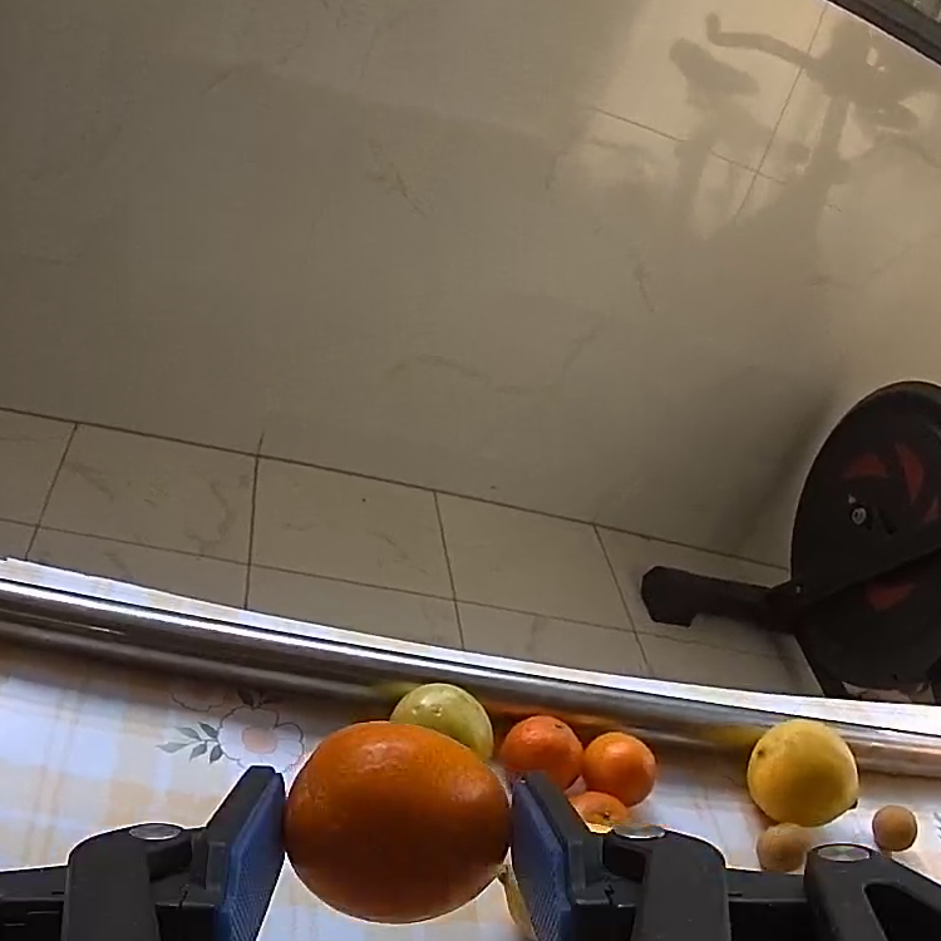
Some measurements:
To move the exercise bike @ (922, 584) farther from the frame's centre, would a left or right pan of the camera help?
left
Trimming one side off the image so that the exercise bike @ (922, 584) stays in, which side goes, the left or right?
left
If you ran a tape measure from the lens to each object, which of the exercise bike @ (922, 584) or the long metal pole @ (330, 663) would give the smaller reading?
the long metal pole
If the arm drove the camera straight at either of the orange @ (393, 816) or the exercise bike @ (922, 584) at the same speed, which would leave less time to stop before impact?
the orange
If pixel rows were numbered from the bottom of the photo upward, which of the exercise bike @ (922, 584) or the orange @ (393, 816) would sit on a higher-numbered row?
the exercise bike
Counting pixel rows from the top of the image, which of the orange @ (393, 816) or the exercise bike @ (922, 584) has the higher row index?
the orange
